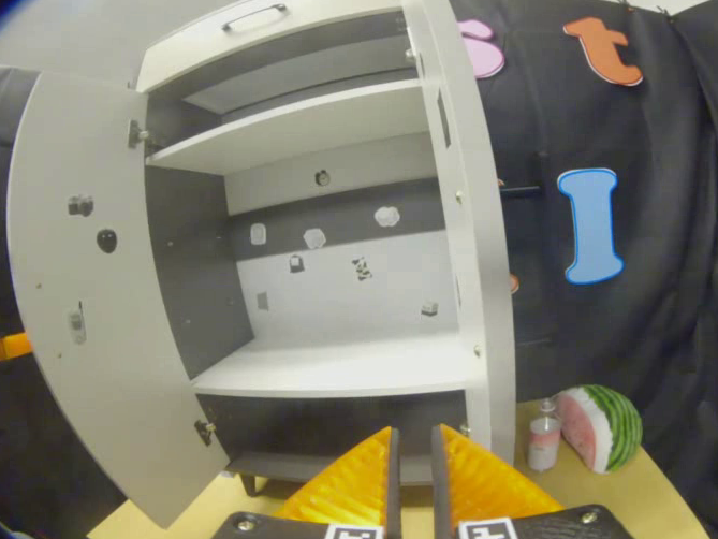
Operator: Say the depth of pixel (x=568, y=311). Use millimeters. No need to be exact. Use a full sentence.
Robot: In this image, the depth of pixel (x=568, y=311) is roughly 672 mm.
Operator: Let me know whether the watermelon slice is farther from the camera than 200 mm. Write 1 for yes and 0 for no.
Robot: 1
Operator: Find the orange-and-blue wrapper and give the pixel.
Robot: I can't spot any orange-and-blue wrapper.
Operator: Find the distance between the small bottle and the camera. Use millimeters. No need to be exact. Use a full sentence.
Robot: From the lens, the small bottle is about 514 mm away.
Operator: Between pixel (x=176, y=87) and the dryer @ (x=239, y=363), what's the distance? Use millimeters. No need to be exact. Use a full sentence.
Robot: I don't see the dryer anywhere in the frame.
